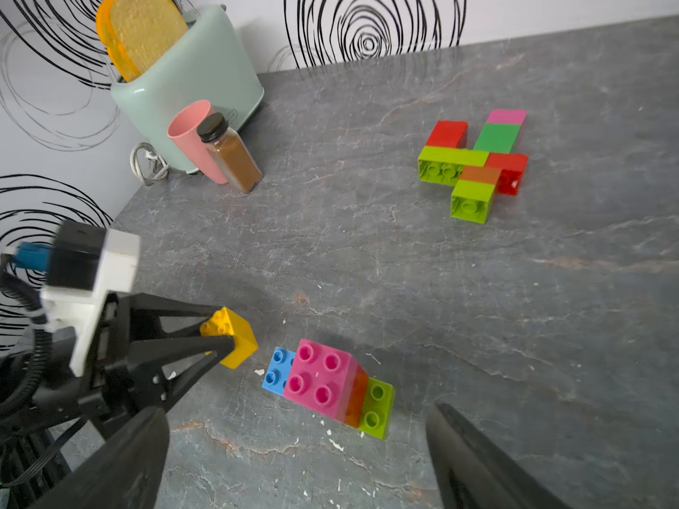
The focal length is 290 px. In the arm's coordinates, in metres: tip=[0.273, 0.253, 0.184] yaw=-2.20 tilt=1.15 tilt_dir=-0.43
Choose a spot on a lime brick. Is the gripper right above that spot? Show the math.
Lime brick: pixel (377, 405)
Going straight down, the gripper lands at: (387, 458)
Gap right in the image ≈ 0.009 m (as if seen from straight overhead; perspective puts the point's pixel left of the landing spot)
Gap up in the image ≈ 0.024 m
Image right, in the arm's axes = (cos(yaw), sin(yaw)) = (cos(-2.20), sin(-2.20)) = (-0.589, -0.808)
Image up, in the arm's axes = (-sin(yaw), cos(yaw)) = (0.808, -0.589)
Move = gap right × image right + gap up × image up = 0.009 × (-0.589, -0.808) + 0.024 × (0.808, -0.589) = (0.014, -0.021) m
Target = tip + move = (0.273, 0.253) + (0.014, -0.021) = (0.287, 0.232) m
Distance to move = √(0.014² + (-0.021)²) = 0.025 m
Lined up (within 0.02 m)? 0.025 ≥ 0.02, so no
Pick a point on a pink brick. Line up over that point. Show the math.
Pink brick: pixel (319, 378)
Going straight down, the gripper lands at: (387, 458)
Gap right in the image ≈ -0.011 m
Gap up in the image ≈ 0.027 m
Image right, in the arm's axes = (cos(yaw), sin(yaw)) = (cos(-2.20), sin(-2.20)) = (-0.589, -0.808)
Image up, in the arm's axes = (-sin(yaw), cos(yaw)) = (0.808, -0.589)
Move = gap right × image right + gap up × image up = -0.011 × (-0.589, -0.808) + 0.027 × (0.808, -0.589) = (0.028, -0.007) m
Target = tip + move = (0.273, 0.253) + (0.028, -0.007) = (0.301, 0.246) m
Distance to move = √(0.028² + (-0.007)²) = 0.029 m
Already lined up (within 0.02 m)? 0.029 ≥ 0.02, so no
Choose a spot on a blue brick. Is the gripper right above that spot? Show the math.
Blue brick: pixel (278, 370)
Going straight down, the gripper lands at: (387, 458)
Gap right in the image ≈ -0.064 m
Gap up in the image ≈ 0.052 m
Image right, in the arm's axes = (cos(yaw), sin(yaw)) = (cos(-2.20), sin(-2.20)) = (-0.589, -0.808)
Image up, in the arm's axes = (-sin(yaw), cos(yaw)) = (0.808, -0.589)
Move = gap right × image right + gap up × image up = -0.064 × (-0.589, -0.808) + 0.052 × (0.808, -0.589) = (0.080, 0.021) m
Target = tip + move = (0.273, 0.253) + (0.080, 0.021) = (0.353, 0.274) m
Distance to move = √(0.080² + 0.021²) = 0.083 m
Lined up (within 0.02 m)? 0.083 ≥ 0.02, so no
